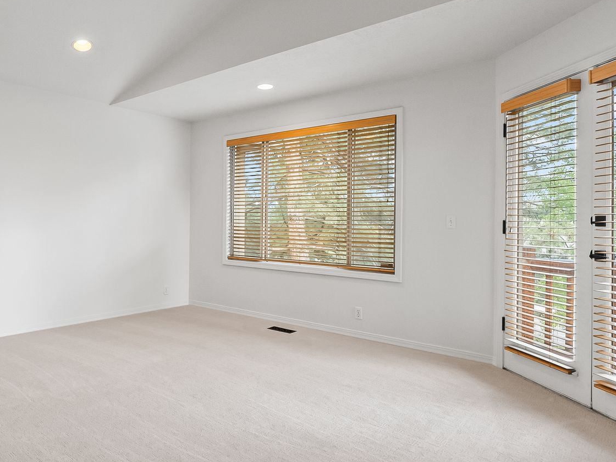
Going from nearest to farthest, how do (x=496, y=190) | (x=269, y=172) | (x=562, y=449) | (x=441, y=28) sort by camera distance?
(x=562, y=449), (x=441, y=28), (x=496, y=190), (x=269, y=172)

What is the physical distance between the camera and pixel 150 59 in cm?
452

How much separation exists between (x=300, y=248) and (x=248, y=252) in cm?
74

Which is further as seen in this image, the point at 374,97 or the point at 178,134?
the point at 178,134

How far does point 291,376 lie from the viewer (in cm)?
372

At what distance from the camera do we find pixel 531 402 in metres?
3.54

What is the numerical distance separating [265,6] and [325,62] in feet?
2.18

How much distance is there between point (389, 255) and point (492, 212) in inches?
39.3

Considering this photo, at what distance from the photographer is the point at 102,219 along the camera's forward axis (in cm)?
524

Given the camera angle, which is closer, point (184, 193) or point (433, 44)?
point (433, 44)

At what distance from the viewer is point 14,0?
3235 millimetres

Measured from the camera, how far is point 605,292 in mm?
3340

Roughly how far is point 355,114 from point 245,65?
1.42 m

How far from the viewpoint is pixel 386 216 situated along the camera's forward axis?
4.99m

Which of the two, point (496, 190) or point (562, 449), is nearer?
point (562, 449)

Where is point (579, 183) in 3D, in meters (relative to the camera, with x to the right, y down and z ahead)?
(1.66, -0.31, 3.52)

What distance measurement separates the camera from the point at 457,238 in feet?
15.1

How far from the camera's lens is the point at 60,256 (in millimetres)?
4810

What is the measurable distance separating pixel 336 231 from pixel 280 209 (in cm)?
78

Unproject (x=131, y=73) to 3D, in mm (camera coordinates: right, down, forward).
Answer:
(-1782, -1589, 4685)

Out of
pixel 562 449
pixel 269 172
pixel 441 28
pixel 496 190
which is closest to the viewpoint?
pixel 562 449

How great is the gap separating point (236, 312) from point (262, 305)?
15.8 inches

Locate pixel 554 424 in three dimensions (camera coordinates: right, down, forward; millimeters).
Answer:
(1352, 1101, 3194)
